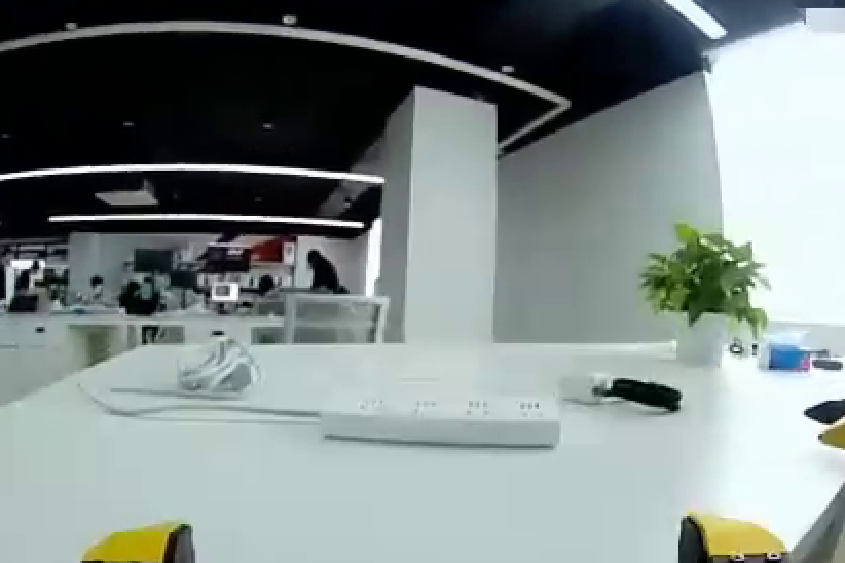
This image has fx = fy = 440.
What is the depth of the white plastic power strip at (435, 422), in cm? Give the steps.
Actual size ~ 20.0 cm
Endpoints: (321, 422), (560, 422)
Apparent size = 560 - 321 = 239 px
Depth = focal length * actual size / apparent size = 440 * 20.0 / 239 = 36.8 cm
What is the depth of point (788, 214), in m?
1.754
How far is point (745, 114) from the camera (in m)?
1.909
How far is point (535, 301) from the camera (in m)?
3.603
